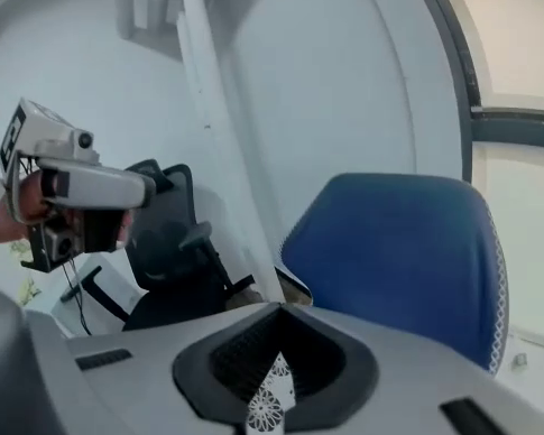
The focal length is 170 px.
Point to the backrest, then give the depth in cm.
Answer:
(411, 259), 19.1 cm

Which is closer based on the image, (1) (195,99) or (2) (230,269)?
(1) (195,99)

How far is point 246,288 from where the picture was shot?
133.4 centimetres

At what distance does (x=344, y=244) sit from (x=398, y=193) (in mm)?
133

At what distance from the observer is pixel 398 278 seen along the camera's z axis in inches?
8.12

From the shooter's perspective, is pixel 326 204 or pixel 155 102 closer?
pixel 326 204

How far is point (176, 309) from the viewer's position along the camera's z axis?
2.035 ft

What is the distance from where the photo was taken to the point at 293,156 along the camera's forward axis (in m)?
0.65

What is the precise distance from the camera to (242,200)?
666 mm

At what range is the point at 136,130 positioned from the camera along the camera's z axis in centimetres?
79.2

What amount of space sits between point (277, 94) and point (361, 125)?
14.22 inches

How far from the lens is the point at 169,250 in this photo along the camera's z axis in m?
0.81

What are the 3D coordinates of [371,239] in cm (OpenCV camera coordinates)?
(16.3, 3.5, 25.1)

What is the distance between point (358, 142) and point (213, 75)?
56.1 cm

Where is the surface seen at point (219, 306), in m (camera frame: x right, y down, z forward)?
(-0.215, 0.359, 0.623)

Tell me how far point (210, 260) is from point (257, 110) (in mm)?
678

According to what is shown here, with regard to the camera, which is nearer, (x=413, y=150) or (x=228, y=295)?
(x=413, y=150)

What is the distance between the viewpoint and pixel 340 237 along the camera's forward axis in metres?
0.31
